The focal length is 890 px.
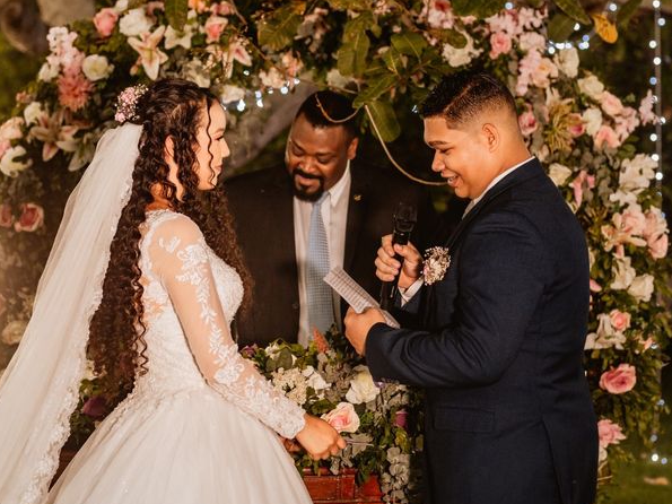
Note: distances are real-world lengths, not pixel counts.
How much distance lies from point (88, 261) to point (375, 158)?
1.77 meters

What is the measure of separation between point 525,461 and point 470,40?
2158 mm

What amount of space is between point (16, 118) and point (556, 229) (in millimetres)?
2835

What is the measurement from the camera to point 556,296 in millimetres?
2680

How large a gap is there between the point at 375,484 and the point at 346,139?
157cm

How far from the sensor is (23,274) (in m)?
4.27

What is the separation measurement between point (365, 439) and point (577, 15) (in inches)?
78.4

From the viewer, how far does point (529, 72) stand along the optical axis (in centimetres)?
405

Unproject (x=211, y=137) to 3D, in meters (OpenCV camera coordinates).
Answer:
(-0.41, -0.38, 2.91)

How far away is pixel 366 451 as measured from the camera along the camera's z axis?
11.9 feet

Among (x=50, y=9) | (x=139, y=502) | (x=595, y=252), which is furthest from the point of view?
(x=50, y=9)

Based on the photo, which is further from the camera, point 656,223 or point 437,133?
point 656,223

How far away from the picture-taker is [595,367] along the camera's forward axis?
4.09 m

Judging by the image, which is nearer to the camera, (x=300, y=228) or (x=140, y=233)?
(x=140, y=233)

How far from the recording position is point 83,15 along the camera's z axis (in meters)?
5.05

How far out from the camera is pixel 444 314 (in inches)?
110

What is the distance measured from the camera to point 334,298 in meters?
4.11

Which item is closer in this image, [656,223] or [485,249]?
[485,249]

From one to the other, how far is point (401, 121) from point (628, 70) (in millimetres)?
5144

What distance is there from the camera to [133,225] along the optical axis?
9.06 feet

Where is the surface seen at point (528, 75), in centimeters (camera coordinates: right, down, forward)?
(88, -81, 405)

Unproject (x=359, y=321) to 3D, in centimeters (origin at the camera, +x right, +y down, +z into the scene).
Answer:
(8, 23, 290)

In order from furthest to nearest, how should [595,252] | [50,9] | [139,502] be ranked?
[50,9] > [595,252] > [139,502]
